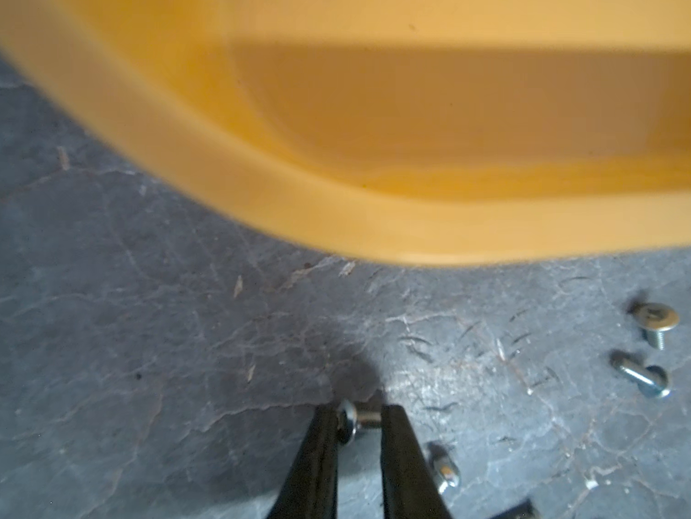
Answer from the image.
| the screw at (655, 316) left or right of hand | right |
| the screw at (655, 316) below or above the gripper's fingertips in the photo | above |
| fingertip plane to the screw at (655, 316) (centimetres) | 2.5 |
